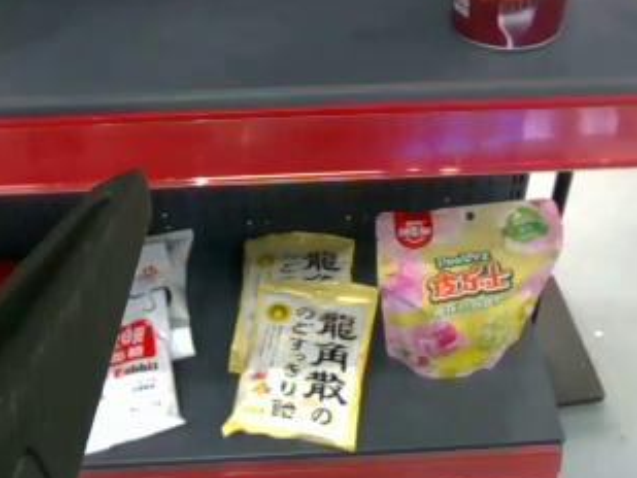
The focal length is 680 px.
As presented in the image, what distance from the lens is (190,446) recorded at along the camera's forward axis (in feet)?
2.257

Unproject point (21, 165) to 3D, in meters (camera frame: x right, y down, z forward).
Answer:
(-0.157, -0.039, 0.363)

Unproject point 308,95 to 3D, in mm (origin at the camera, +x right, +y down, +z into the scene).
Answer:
(-5, -75, 352)

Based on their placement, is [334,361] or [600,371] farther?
[600,371]

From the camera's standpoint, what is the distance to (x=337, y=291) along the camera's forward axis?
78.8 centimetres

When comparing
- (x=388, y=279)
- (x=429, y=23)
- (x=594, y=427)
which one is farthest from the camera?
(x=594, y=427)

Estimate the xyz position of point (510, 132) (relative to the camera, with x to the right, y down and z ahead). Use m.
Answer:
(0.104, -0.058, 0.359)

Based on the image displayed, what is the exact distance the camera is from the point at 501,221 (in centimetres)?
68.4

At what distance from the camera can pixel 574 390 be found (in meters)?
1.318

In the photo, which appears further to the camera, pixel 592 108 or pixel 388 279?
pixel 388 279

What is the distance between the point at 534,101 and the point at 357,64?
99mm

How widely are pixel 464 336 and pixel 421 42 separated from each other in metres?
0.397

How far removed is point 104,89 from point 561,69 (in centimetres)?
25.0

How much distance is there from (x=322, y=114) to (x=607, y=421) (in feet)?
3.856

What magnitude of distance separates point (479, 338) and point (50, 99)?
510mm

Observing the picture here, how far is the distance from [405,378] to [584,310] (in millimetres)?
876

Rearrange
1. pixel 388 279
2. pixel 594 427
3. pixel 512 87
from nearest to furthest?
pixel 512 87
pixel 388 279
pixel 594 427

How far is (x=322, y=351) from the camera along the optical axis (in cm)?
74.5

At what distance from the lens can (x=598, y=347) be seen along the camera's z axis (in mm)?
1410

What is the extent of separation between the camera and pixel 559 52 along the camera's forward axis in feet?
1.233

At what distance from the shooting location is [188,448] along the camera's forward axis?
686mm

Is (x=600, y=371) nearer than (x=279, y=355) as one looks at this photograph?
No

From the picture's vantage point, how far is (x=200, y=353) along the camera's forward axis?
768 mm
